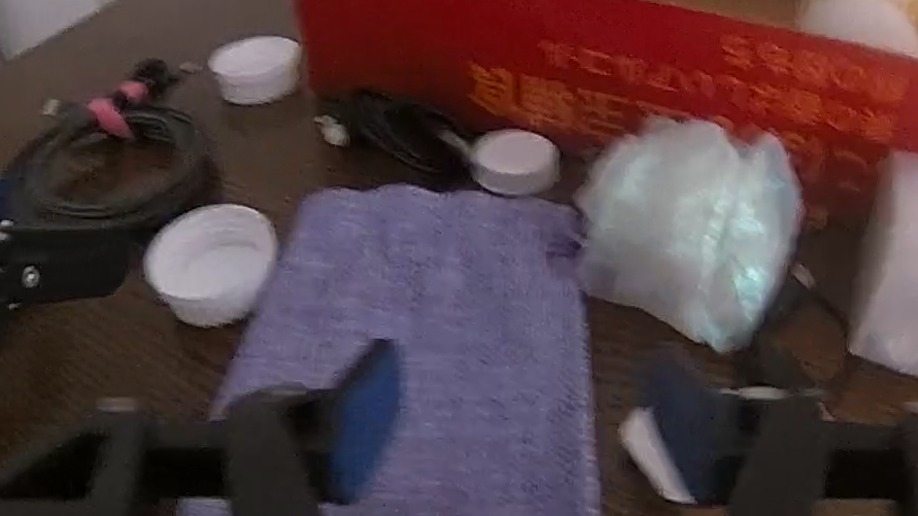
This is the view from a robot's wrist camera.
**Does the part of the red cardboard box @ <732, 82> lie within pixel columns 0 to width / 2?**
No.

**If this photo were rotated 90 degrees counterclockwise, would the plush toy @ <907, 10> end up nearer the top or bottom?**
Top.

